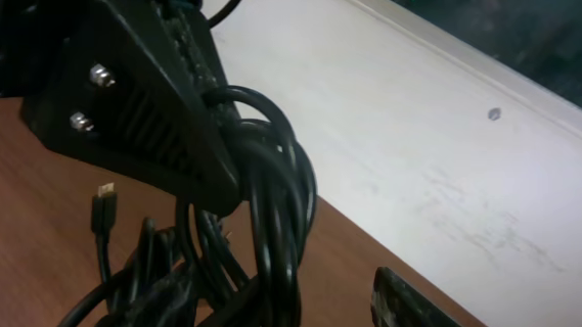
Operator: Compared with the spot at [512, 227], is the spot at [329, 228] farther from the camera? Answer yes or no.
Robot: Yes
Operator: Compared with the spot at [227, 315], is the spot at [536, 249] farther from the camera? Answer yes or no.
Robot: Yes
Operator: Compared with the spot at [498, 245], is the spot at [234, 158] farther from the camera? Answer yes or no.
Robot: No
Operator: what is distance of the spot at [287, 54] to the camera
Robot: The camera is 65.1 centimetres from the spot at [287, 54].
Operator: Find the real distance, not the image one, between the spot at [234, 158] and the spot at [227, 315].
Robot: Close to 5.1 centimetres.
